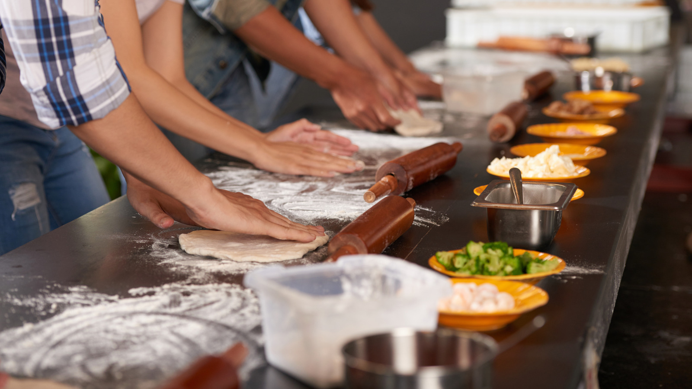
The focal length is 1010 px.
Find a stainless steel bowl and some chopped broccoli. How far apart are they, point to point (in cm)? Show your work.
Stainless steel bowl: pixel (527, 214), depth ≈ 148.6 cm
Chopped broccoli: pixel (493, 260), depth ≈ 139.0 cm
Offset in the image plane ≈ 8.8 cm
Depth offset = 148.6 - 139.0 = 9.6 cm
Straight-line distance = √(offset in the image plane² + depth offset²) = √(8.8² + 9.6²) = 13.0 cm
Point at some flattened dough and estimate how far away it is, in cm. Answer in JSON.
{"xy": [245, 246], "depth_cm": 156.4}
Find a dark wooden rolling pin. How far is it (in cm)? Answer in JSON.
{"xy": [413, 169], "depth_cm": 182.0}
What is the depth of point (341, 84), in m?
2.60
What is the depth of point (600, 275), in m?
1.42
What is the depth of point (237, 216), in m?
1.56
